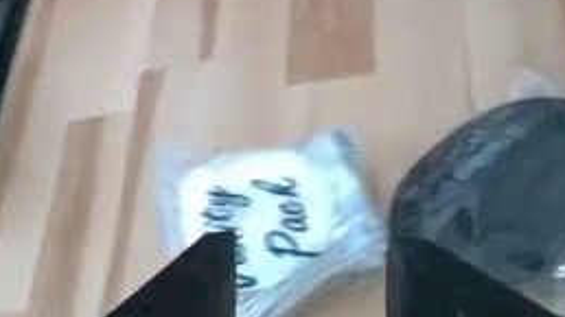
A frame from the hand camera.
The printed white packet located at column 277, row 232 and pixel column 425, row 300: which is further from the camera?
Answer: The printed white packet located at column 277, row 232.
Give the 3D distance separating the printed white packet located at column 277, row 232 and pixel column 123, row 57. Answer in metres.
Answer: 0.184 m.
Which one is closer up, pixel column 176, row 145 or pixel column 347, row 263?
Answer: Pixel column 347, row 263.
Does pixel column 482, row 125 sit beyond the 0.4 m mark from the camera?
Answer: No.
What's the range from the camera to pixel column 106, row 14? Answer in metres.
Answer: 0.434 m.
